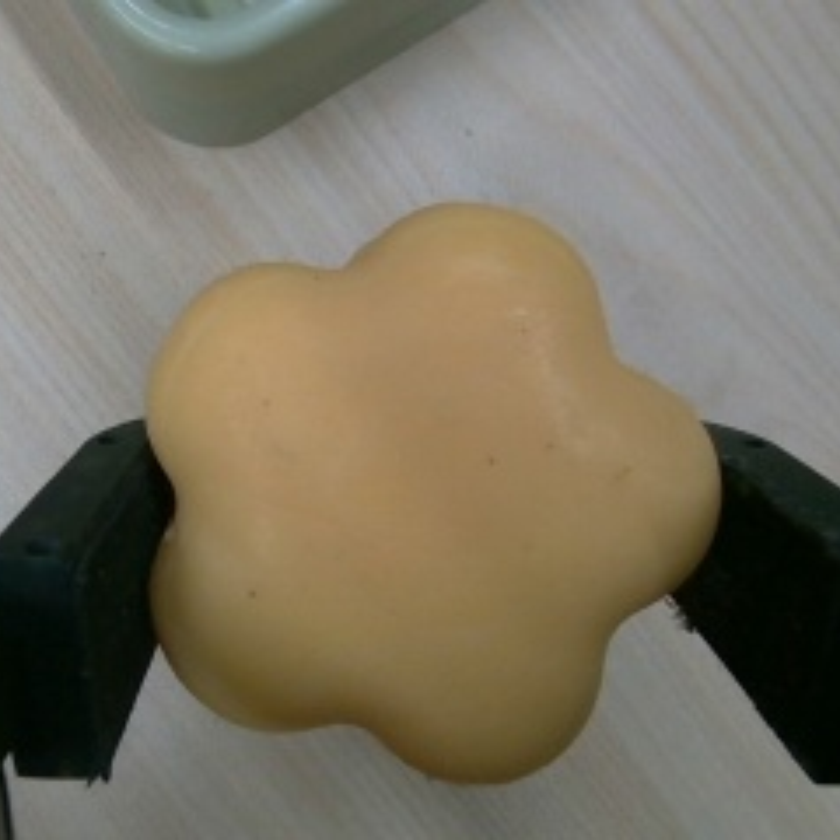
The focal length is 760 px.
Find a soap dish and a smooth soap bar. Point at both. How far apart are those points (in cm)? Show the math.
Soap dish: at (225, 64), depth: about 13.2 cm
Smooth soap bar: at (442, 477), depth: about 7.4 cm
Difference in the image plane: about 7.4 cm
Depth difference = 13.2 - 7.4 = 5.8 cm
Total distance = sqrt(difference in the image plane^2 + depth difference^2) = sqrt(7.4^2 + 5.8^2) = 9.4 cm
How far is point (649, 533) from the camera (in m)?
0.075
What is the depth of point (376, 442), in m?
0.075
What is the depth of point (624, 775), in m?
0.163
